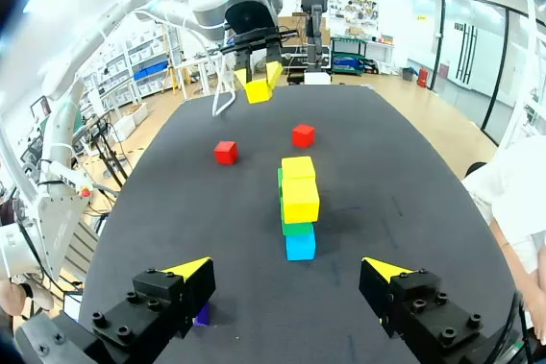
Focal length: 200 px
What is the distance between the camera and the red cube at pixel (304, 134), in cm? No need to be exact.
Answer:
It's roughly 35 cm from the lens.
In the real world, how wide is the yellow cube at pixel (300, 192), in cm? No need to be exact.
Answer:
Just about 3 cm.
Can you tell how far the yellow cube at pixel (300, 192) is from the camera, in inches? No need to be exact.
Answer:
Roughly 7 in.
